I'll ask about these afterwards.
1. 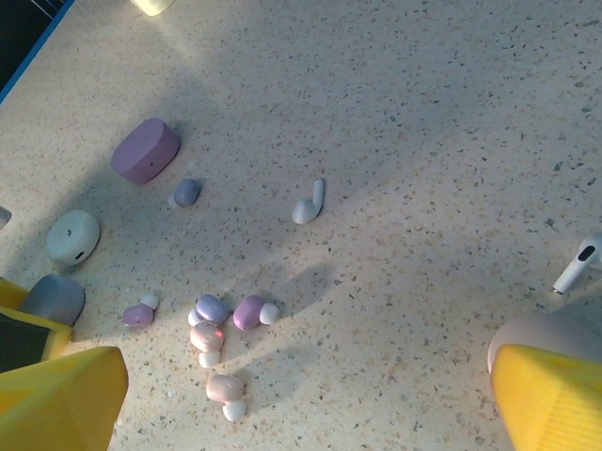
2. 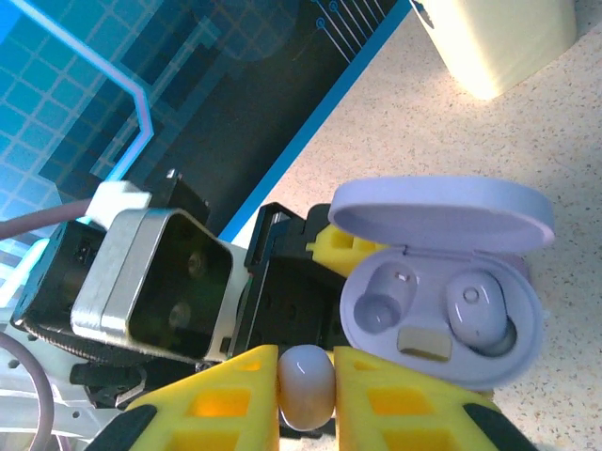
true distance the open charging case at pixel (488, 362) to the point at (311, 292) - 88 millimetres
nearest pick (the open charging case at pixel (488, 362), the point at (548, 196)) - The open charging case at pixel (488, 362)
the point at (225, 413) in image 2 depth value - 73 millimetres
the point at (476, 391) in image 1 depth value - 162 millimetres
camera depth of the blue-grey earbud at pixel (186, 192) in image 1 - 278 millimetres
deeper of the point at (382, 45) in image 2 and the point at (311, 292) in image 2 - The point at (382, 45) in image 2
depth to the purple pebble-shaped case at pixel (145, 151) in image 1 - 299 millimetres
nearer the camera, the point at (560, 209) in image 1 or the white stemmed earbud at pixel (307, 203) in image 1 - The point at (560, 209) in image 1
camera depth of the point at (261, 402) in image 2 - 65 millimetres
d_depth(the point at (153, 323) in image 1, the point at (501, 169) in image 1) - 57 millimetres
